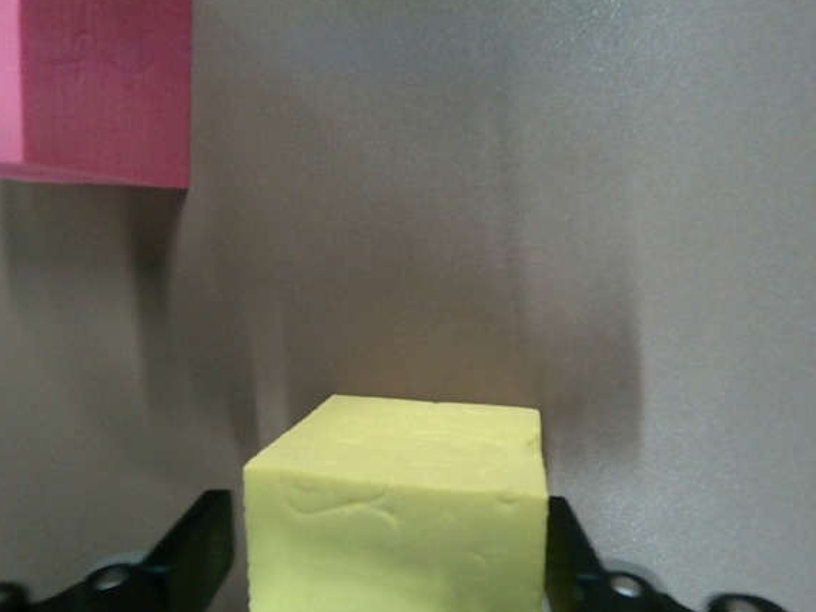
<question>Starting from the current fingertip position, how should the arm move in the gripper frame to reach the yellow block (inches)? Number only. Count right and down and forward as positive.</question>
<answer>[0.2, -1.1, -2.0]</answer>
